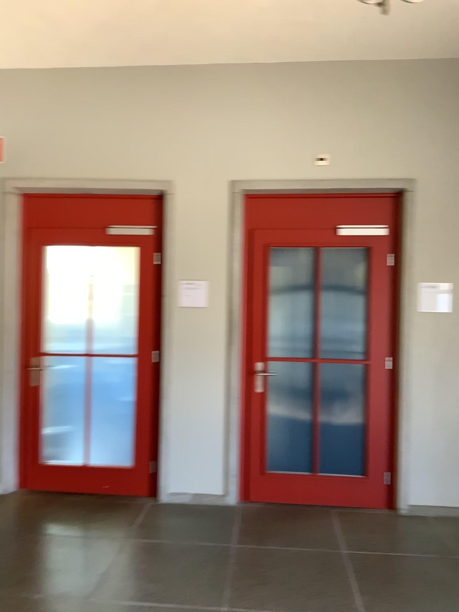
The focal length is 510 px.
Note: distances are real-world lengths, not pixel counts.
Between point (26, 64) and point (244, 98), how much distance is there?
1.76 m

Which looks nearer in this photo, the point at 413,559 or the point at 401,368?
the point at 413,559

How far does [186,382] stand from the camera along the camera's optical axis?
13.1ft

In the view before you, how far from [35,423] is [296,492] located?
2136 mm

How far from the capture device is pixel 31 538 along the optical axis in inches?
128

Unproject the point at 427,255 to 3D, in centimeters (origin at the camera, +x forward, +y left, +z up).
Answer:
(375, -146, 32)

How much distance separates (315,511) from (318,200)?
2322 millimetres

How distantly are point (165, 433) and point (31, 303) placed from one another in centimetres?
149

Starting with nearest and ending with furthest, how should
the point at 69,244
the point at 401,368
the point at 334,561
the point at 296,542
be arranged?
the point at 334,561 → the point at 296,542 → the point at 401,368 → the point at 69,244

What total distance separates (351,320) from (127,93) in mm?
2488

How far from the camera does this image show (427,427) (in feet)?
12.3

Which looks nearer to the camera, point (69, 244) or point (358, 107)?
point (358, 107)

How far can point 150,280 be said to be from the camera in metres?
4.06

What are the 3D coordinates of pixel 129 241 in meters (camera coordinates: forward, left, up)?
(4.07, 0.79, 0.46)

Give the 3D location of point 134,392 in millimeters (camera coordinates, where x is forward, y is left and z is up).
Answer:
(4055, 750, -735)

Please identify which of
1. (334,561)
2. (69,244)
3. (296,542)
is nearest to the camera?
(334,561)

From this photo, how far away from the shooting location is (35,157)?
13.4ft

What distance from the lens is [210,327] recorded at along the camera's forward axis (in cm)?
394

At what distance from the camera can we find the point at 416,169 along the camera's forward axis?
3803 mm

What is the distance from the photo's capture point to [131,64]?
400cm

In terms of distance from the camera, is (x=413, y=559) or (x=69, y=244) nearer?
(x=413, y=559)

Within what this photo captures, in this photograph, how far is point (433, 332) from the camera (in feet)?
12.2

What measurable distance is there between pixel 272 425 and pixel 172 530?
42.3 inches
